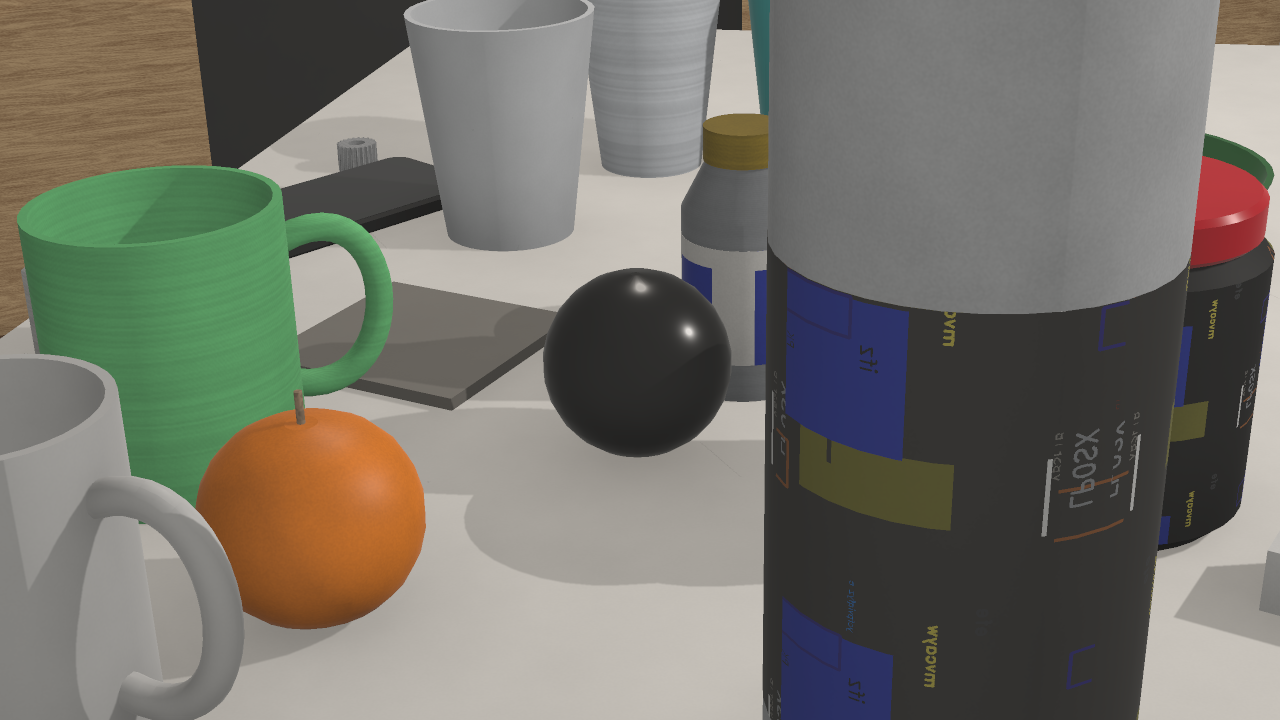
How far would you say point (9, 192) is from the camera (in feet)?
10.213

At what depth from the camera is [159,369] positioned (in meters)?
0.558

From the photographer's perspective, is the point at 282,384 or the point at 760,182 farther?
the point at 760,182

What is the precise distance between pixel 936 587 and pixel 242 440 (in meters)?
0.232

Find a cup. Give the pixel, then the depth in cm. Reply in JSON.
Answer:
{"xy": [504, 114], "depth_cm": 78.2}

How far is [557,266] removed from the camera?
79.7cm

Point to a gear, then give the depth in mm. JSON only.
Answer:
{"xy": [356, 152], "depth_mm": 928}

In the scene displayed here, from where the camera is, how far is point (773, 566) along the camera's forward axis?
0.388m

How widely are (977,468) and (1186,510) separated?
22.6cm

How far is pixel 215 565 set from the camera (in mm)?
416

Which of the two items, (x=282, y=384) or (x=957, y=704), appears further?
(x=282, y=384)

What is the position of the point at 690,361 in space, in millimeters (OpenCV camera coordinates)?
(17, 1, 584)

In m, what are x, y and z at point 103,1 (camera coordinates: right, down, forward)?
(-0.942, -0.630, 3.043)

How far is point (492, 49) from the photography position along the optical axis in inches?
30.17

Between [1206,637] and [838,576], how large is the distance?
190mm

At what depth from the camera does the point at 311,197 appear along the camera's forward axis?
0.872m

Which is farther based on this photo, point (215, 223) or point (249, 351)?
point (215, 223)

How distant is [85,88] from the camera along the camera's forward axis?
3.088 m

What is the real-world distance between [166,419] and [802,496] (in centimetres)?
27.4
